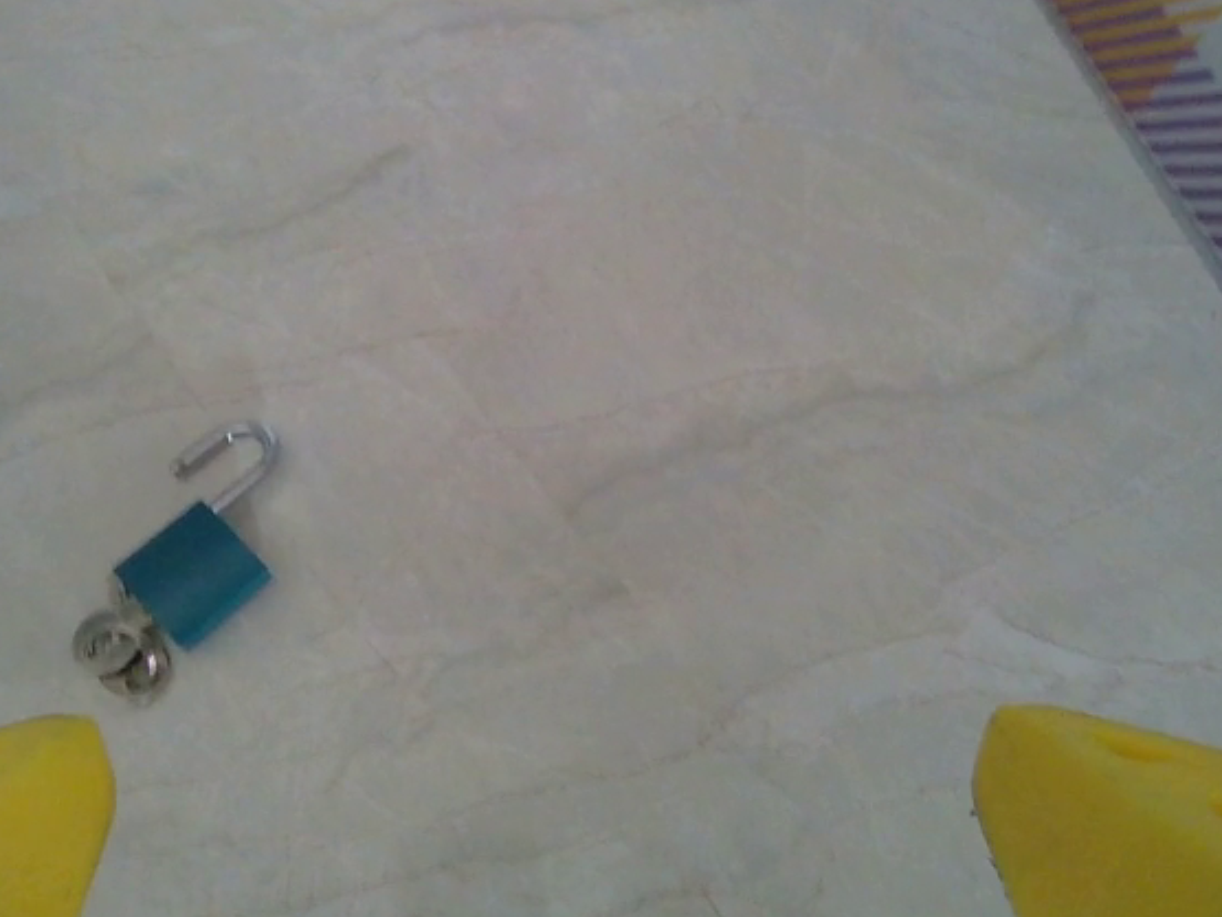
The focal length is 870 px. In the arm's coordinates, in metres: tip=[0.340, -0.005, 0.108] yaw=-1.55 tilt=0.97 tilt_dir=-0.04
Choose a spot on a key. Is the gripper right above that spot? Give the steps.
Key: at (124, 652)
Where the gripper would land: (502, 830)
Error right in the image ~ -0.082 m
Error up in the image ~ 0.035 m
Image right, in the arm's axes = (cos(yaw), sin(yaw)) = (cos(-1.55), sin(-1.55)) = (0.021, -1.000)
Image up, in the arm's axes = (-sin(yaw), cos(yaw)) = (1.000, 0.021)
Move = error right * image right + error up * image up = -0.082 * (0.021, -1.000) + 0.035 * (1.000, 0.021) = (0.033, 0.083) m
New position = tip + move = (0.340, -0.005) + (0.033, 0.083) = (0.373, 0.078) m
Distance to move = sqrt(0.033**2 + 0.083**2) = 0.089 m
Lined up (within 0.02 m)? 0.089 >= 0.02, so no
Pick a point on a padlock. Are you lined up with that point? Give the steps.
Padlock: at (192, 572)
Where the gripper would land: (502, 830)
Error right in the image ~ -0.069 m
Error up in the image ~ 0.050 m
Image right, in the arm's axes = (cos(yaw), sin(yaw)) = (cos(-1.55), sin(-1.55)) = (0.021, -1.000)
Image up, in the arm's axes = (-sin(yaw), cos(yaw)) = (1.000, 0.021)
Move = error right * image right + error up * image up = -0.069 * (0.021, -1.000) + 0.050 * (1.000, 0.021) = (0.049, 0.070) m
New position = tip + move = (0.340, -0.005) + (0.049, 0.070) = (0.389, 0.065) m
Distance to move = sqrt(0.049**2 + 0.070**2) = 0.085 m
Lined up (within 0.02 m)? 0.085 >= 0.02, so no
